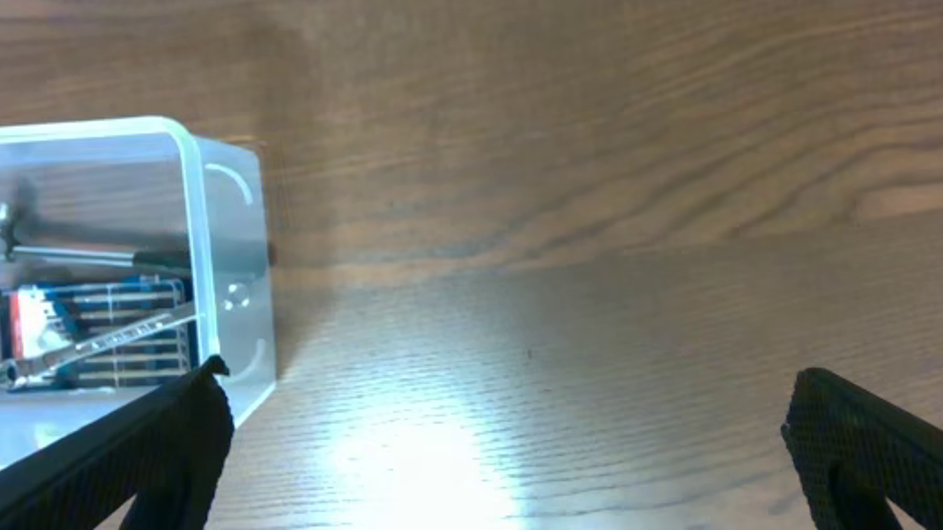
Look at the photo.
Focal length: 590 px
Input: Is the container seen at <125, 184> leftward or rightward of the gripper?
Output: left
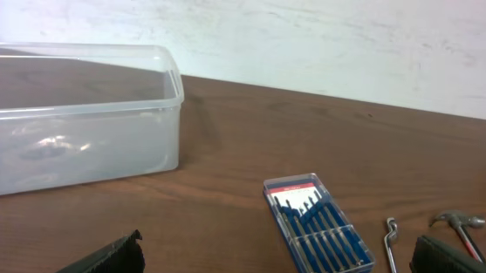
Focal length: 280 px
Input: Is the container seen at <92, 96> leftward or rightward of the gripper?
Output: left
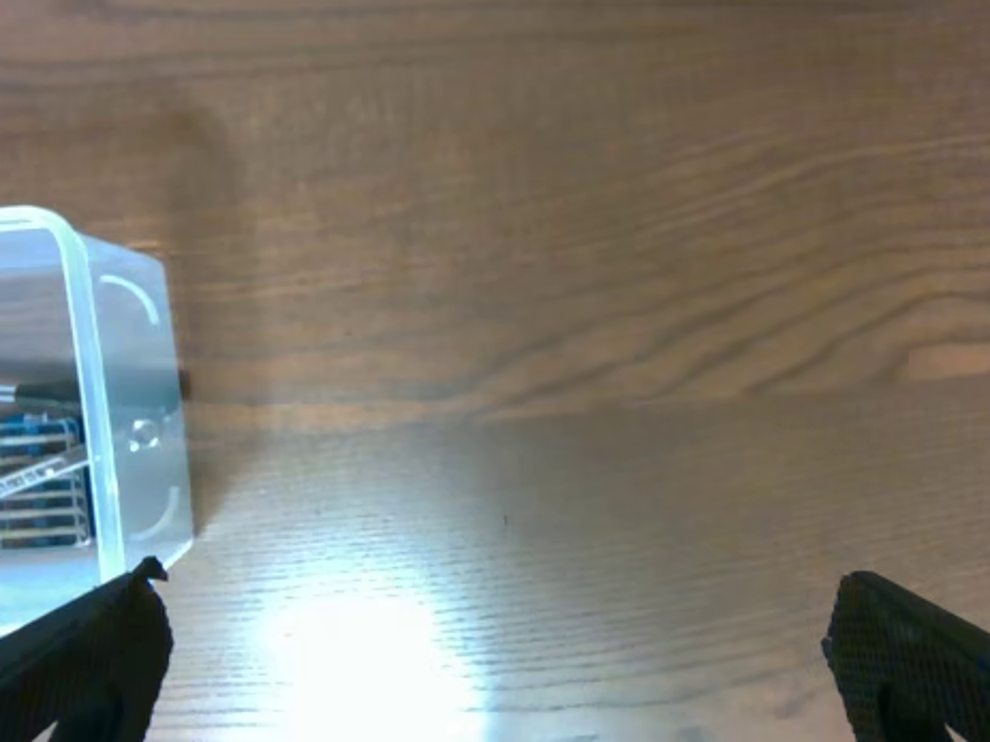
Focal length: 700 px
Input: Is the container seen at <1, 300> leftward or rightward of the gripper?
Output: left
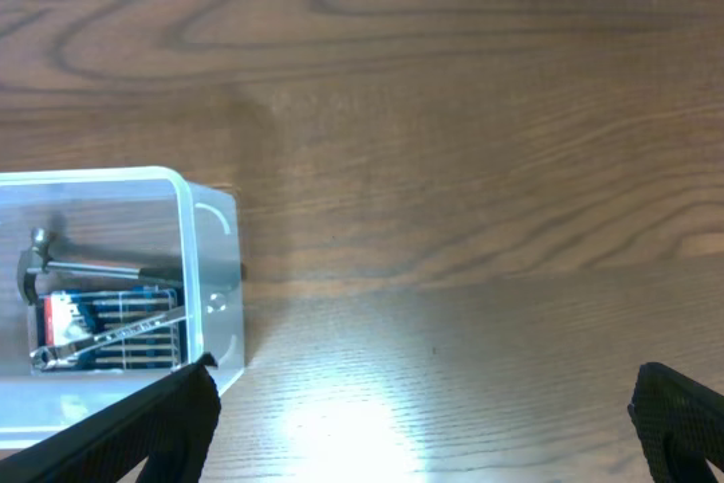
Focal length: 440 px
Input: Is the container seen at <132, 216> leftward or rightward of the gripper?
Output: left
